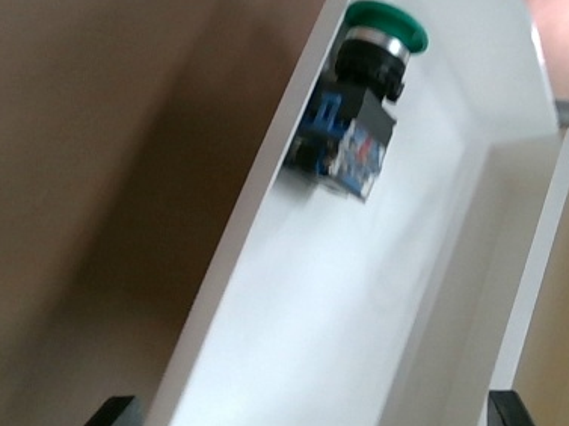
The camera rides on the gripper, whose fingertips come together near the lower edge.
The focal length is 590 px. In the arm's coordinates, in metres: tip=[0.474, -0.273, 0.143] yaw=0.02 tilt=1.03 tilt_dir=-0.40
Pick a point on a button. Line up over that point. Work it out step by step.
Button: pixel (358, 103)
Where the gripper would land: (27, 258)
Offset right in the image ≈ 0.096 m
Offset up in the image ≈ 0.054 m
Image right, in the arm's axes = (cos(yaw), sin(yaw)) = (cos(0.02), sin(0.02)) = (1.000, 0.020)
Image up, in the arm's axes = (-sin(yaw), cos(yaw)) = (-0.020, 1.000)
Move = offset right × image right + offset up × image up = 0.096 × (1.000, 0.020) + 0.054 × (-0.020, 1.000) = (0.095, 0.056) m
Goal = tip + move = (0.474, -0.273) + (0.095, 0.056) = (0.569, -0.217) m
Distance to move = √(0.095² + 0.056²) = 0.110 m
Lined up before moving (within 0.02 m)? 0.110 ≥ 0.02, so no
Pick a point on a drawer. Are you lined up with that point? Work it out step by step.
Drawer: pixel (320, 331)
Where the gripper would land: (27, 258)
Offset right in the image ≈ 0.091 m
Offset up in the image ≈ -0.067 m
Image right, in the arm's axes = (cos(yaw), sin(yaw)) = (cos(0.02), sin(0.02)) = (1.000, 0.020)
Image up, in the arm's axes = (-sin(yaw), cos(yaw)) = (-0.020, 1.000)
Move = offset right × image right + offset up × image up = 0.091 × (1.000, 0.020) + (-0.067) × (-0.020, 1.000) = (0.092, -0.065) m
Goal = tip + move = (0.474, -0.273) + (0.092, -0.065) = (0.566, -0.338) m
Distance to move = √(0.092² + (-0.065)²) = 0.113 m
Lined up (within 0.02 m)? 0.113 ≥ 0.02, so no
